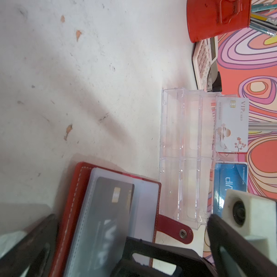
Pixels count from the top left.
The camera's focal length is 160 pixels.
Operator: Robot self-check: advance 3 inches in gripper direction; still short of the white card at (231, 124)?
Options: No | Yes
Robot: Yes
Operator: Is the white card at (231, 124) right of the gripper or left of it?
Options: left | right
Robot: right
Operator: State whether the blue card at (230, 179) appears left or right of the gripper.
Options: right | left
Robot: right
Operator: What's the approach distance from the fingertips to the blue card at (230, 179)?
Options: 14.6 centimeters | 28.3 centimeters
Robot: 14.6 centimeters
